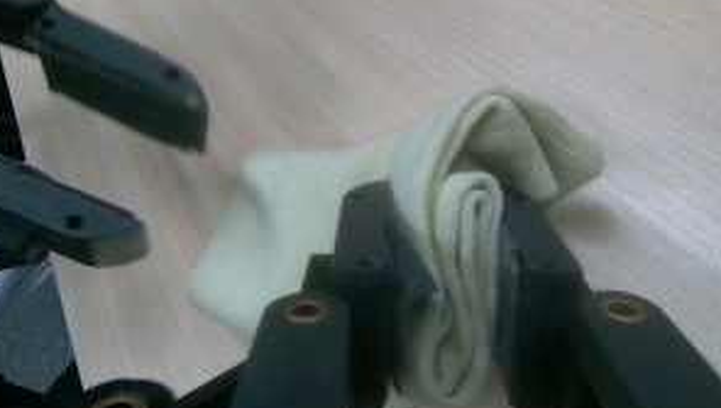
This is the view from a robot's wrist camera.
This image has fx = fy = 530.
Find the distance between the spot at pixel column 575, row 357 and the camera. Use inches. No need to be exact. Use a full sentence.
In this image, the depth of the spot at pixel column 575, row 357 is roughly 3 in.
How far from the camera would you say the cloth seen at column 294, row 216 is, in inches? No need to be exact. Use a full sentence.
Along the camera's viewing axis, the cloth seen at column 294, row 216 is 4 in out.
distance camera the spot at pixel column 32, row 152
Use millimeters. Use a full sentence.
Measured from the camera, the spot at pixel column 32, row 152 is 243 mm away.
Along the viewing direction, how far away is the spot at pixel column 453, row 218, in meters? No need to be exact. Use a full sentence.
From the viewpoint of this photo, the spot at pixel column 453, row 218 is 0.08 m away.
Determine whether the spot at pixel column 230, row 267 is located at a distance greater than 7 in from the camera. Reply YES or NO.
NO
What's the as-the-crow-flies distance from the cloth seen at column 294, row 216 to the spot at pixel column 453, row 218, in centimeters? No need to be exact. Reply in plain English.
Straight-line distance, the cloth seen at column 294, row 216 to the spot at pixel column 453, row 218: 4 cm.
